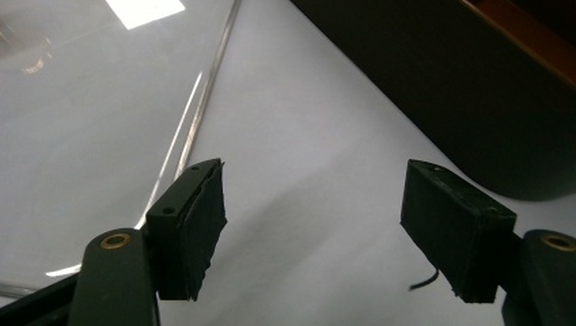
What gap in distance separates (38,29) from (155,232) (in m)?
0.180

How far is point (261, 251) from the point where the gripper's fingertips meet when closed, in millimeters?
43

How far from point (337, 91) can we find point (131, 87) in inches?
4.44

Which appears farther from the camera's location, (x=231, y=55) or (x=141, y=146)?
(x=231, y=55)

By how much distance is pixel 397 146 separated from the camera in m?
0.156

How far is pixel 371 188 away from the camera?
0.146 meters

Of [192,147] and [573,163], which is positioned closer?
[573,163]

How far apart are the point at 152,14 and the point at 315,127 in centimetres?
12.4

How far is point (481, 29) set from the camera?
0.106 m

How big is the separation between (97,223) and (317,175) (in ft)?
0.338

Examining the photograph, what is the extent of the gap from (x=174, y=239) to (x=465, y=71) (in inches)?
4.89

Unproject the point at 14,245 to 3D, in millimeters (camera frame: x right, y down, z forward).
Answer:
(-117, 35, 125)

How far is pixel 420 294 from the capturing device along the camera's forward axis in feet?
0.422

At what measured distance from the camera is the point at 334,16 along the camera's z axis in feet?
0.543

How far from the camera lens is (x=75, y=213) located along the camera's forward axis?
0.432 feet

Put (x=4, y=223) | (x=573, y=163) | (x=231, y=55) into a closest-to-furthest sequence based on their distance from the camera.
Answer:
(x=573, y=163)
(x=4, y=223)
(x=231, y=55)

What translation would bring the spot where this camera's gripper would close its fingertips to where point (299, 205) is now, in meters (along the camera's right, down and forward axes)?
(-0.004, 0.013, 0.027)

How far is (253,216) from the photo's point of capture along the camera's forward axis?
13.7 centimetres

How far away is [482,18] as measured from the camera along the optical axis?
0.339 feet

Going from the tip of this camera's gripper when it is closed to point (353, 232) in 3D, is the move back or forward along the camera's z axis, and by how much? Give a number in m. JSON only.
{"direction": "forward", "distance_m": 0.024}

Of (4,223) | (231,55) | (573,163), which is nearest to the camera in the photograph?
(573,163)

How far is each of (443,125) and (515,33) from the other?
105 millimetres

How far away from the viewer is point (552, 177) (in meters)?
0.119

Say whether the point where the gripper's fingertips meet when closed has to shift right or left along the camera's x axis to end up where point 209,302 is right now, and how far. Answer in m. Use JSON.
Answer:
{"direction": "left", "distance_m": 0.042}

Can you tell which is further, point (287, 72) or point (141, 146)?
point (287, 72)

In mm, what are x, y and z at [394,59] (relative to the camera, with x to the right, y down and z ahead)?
(53, -52, 147)

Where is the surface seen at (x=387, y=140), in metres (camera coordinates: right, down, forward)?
(0.053, -0.012, 0.157)
